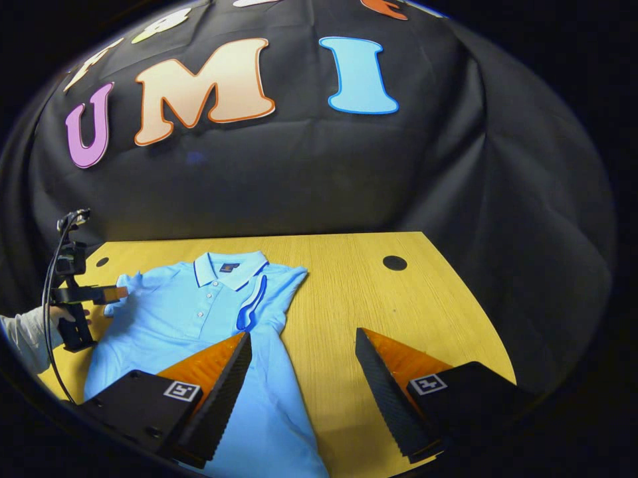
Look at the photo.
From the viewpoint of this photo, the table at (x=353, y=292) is 36.4 centimetres away.
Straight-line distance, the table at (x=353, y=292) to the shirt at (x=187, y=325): 29.6 centimetres.
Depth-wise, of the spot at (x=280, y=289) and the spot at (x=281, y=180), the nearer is the spot at (x=280, y=289).
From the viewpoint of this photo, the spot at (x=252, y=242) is 50.5 centimetres away.
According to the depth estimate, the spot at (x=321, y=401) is 18.7 centimetres from the camera.
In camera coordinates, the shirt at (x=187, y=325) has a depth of 27.1 centimetres.
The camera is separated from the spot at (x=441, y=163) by 49.5 centimetres.
